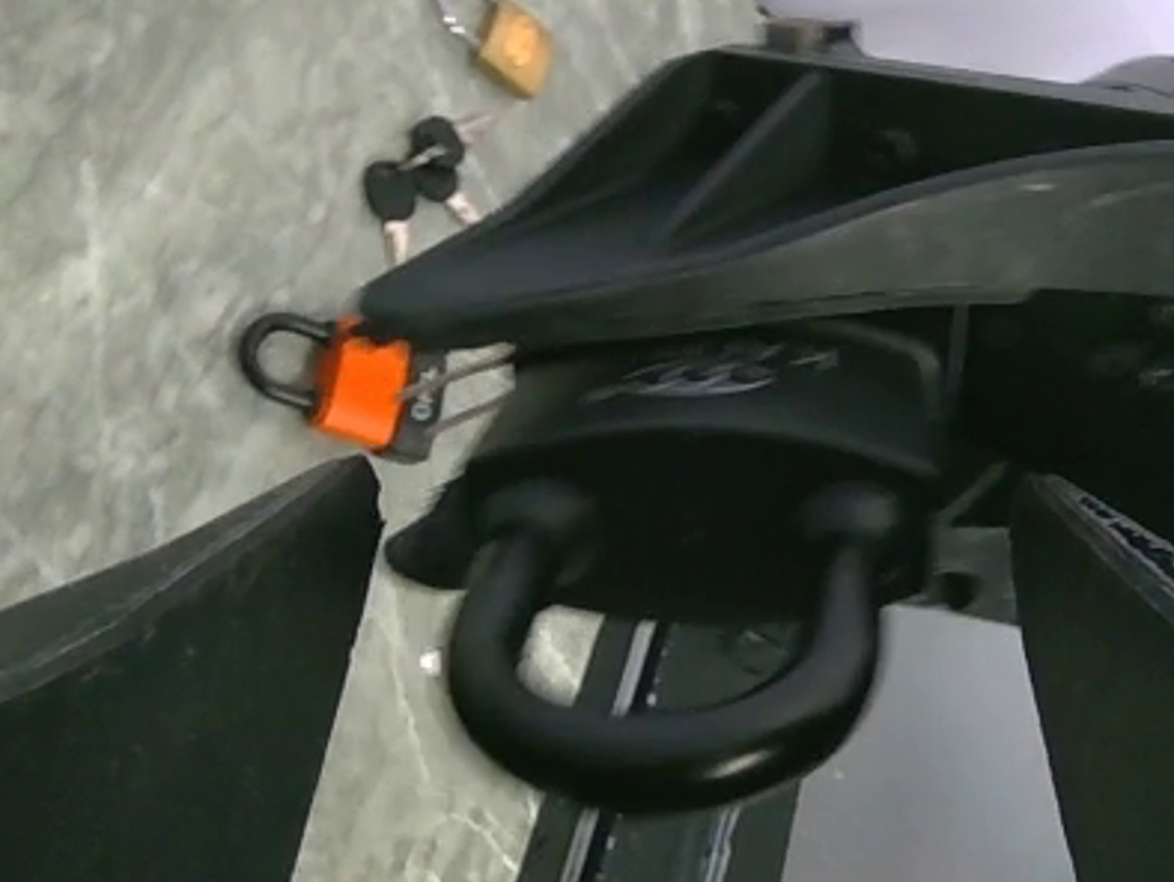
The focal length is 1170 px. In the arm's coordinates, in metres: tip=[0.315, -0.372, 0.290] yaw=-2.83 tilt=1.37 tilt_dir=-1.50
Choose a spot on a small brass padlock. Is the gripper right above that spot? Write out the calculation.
Small brass padlock: pixel (513, 49)
Going straight down, the gripper lands at: (691, 494)
Offset right in the picture ≈ 0.150 m, ignoring height (the point only appears left of the landing spot because of the viewpoint)
Offset up in the picture ≈ 0.272 m
Picture right, in the arm's axes = (cos(yaw), sin(yaw)) = (cos(-2.83), sin(-2.83)) = (-0.952, -0.307)
Picture up, in the arm's axes = (-sin(yaw), cos(yaw)) = (0.307, -0.952)
Move = offset right * picture right + offset up * picture up = 0.150 * (-0.952, -0.307) + 0.272 * (0.307, -0.952) = (-0.059, -0.305) m
New position = tip + move = (0.315, -0.372) + (-0.059, -0.305) = (0.256, -0.677) m
Distance to move = sqrt((-0.059)^2 + (-0.305)^2) = 0.311 m
Lined up (within 0.02 m)? 0.311 >= 0.02, so no
